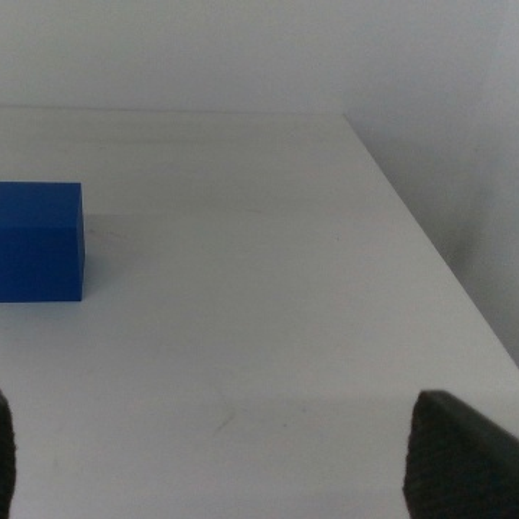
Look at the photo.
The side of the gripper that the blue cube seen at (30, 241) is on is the left.
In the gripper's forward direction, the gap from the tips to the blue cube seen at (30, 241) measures 23.8 cm.
